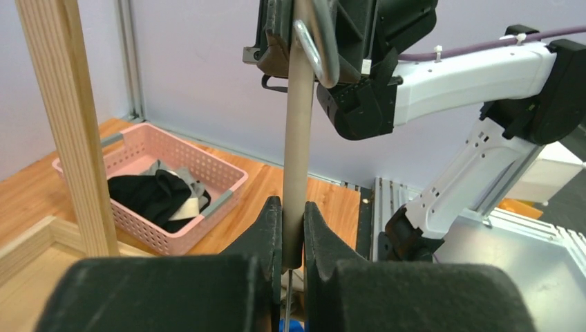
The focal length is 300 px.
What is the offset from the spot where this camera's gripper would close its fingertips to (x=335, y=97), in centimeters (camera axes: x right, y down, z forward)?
(3.5, -8.3, 12.2)

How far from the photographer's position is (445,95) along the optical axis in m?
0.310

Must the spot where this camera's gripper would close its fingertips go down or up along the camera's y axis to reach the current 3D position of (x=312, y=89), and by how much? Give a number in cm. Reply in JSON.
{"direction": "up", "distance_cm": 4.9}

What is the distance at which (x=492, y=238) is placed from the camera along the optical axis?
2.398 ft

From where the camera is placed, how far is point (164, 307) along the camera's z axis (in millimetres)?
31

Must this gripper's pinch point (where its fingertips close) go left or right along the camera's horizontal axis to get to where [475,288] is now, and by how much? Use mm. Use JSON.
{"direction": "right", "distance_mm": 20}

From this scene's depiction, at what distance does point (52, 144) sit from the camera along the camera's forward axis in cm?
65.2

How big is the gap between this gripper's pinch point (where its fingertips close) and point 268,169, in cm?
62.5

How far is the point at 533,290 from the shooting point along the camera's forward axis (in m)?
0.618

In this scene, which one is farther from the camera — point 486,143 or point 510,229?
point 510,229

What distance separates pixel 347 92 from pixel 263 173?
1.678 ft

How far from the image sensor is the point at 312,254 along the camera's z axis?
8.2cm

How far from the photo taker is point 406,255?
48.6cm

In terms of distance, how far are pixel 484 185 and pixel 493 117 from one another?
0.095 meters

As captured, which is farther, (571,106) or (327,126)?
(327,126)

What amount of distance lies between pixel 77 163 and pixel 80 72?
11.6 centimetres

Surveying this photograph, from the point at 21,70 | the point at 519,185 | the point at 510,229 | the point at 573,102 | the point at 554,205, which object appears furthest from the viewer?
the point at 554,205

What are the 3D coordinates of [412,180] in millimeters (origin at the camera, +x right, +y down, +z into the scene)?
(317, 33, 823)

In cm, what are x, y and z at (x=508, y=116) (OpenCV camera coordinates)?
(25.7, -6.4, 36.2)

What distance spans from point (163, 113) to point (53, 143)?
29.2cm

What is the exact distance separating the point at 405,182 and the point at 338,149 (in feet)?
0.685

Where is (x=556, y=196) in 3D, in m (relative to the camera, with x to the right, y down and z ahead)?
(1.855, 0.199, 2.115)

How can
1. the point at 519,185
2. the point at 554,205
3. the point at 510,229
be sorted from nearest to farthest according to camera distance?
the point at 510,229 → the point at 519,185 → the point at 554,205

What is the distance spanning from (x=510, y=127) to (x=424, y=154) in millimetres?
421

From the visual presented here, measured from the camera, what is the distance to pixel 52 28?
0.795 feet

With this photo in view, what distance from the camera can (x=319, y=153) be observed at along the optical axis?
84.3cm
